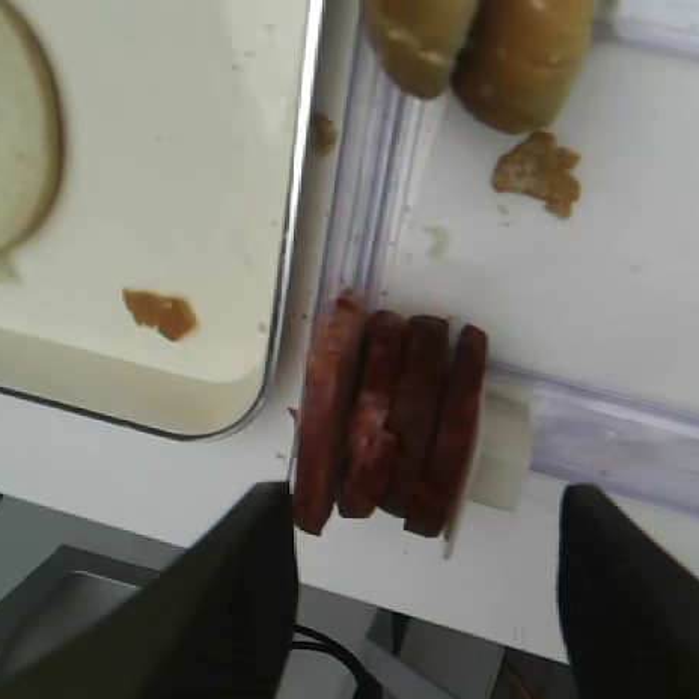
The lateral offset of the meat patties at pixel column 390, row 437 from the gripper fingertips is 0.4 inches to the left.
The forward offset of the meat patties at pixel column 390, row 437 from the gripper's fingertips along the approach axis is 2.6 inches.
